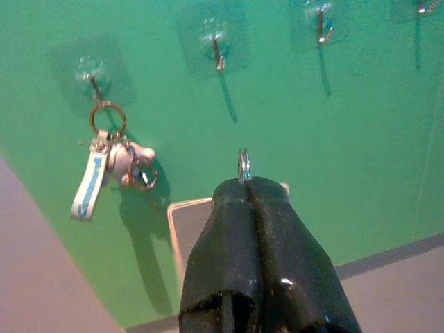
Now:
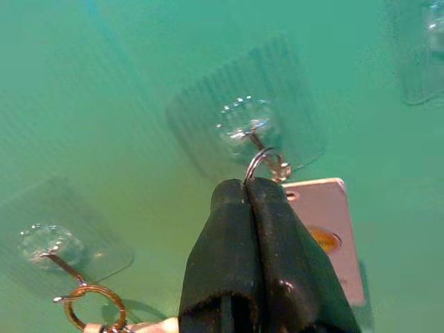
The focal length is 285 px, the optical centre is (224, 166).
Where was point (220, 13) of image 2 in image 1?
out of view
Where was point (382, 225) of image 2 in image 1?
[273, 119]
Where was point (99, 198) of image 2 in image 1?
[128, 52]
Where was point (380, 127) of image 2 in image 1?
[278, 57]
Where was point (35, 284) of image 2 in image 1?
[73, 97]
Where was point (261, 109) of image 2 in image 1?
[222, 28]
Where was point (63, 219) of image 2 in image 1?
[104, 59]
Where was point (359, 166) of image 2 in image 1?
[265, 76]
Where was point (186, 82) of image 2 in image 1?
[190, 2]
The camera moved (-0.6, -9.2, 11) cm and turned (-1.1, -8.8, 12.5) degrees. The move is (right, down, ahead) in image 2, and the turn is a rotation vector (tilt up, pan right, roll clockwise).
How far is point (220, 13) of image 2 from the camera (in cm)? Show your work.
In image 1: out of view, so can't triangulate
Depth: about 9.3 cm
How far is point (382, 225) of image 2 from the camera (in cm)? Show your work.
In image 1: (273, 119)
Lens distortion: small
Without the rotation = (273, 119) rotated by (1.1, 8.8, -12.5) degrees = (307, 97)
Shift in y = 97 - 225 = -128 px
Pixels from centre = 97 - 166 = -69 px
Depth = (focal length * move down - pixels from centre * move ahead) / shift = (285 * (-9.2) - (-69) * 11) / (-128) = (-2622 - (-759)) / (-128) = -1863 / (-128) = 14.6 cm
